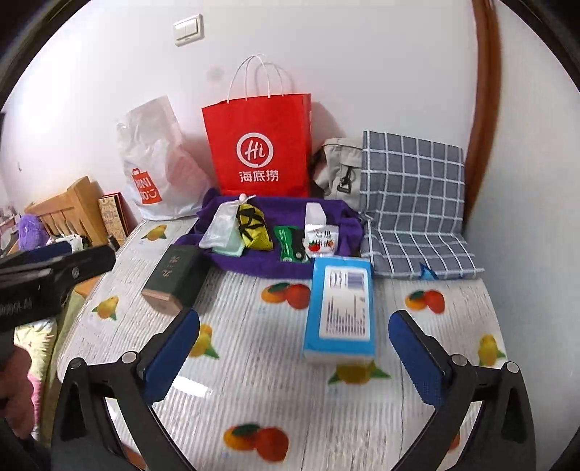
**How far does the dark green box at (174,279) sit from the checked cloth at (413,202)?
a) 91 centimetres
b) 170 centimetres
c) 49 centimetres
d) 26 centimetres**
c

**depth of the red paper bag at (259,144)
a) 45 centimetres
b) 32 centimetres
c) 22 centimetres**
a

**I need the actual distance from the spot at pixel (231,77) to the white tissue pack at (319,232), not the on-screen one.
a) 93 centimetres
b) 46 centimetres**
b

